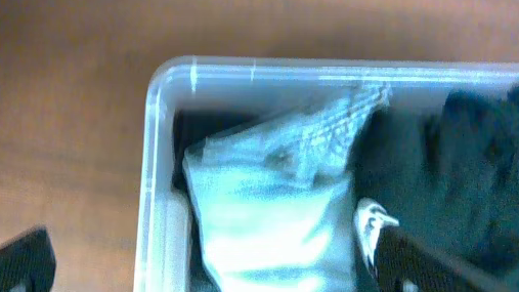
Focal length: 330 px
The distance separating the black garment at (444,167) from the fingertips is 7.2 inches.
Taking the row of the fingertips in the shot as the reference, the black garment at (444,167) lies above it.
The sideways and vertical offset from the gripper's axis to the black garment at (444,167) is 5.7 inches right and 1.7 inches down.
